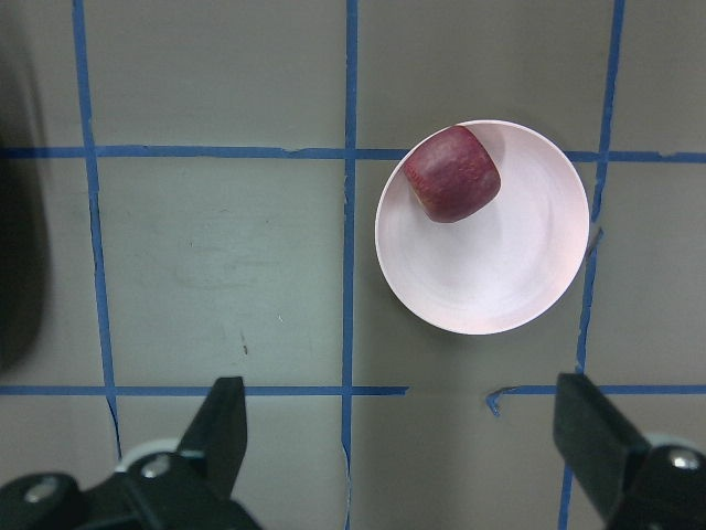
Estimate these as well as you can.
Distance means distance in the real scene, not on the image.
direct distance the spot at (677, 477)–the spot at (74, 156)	508 millimetres
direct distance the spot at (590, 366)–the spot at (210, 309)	386 millimetres
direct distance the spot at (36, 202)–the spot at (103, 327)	130 millimetres
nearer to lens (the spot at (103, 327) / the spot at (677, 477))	The spot at (677, 477)
